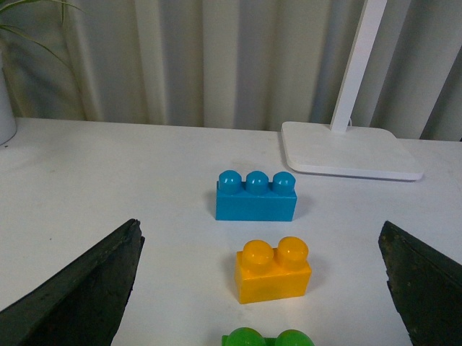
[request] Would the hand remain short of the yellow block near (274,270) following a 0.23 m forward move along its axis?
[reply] No.
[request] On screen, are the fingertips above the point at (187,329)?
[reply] Yes.
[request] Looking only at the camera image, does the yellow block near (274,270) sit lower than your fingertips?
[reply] Yes.
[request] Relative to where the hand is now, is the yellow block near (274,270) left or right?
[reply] Right.
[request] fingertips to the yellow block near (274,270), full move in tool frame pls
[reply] 0.028 m to the right, 0.128 m down, 0.096 m forward.
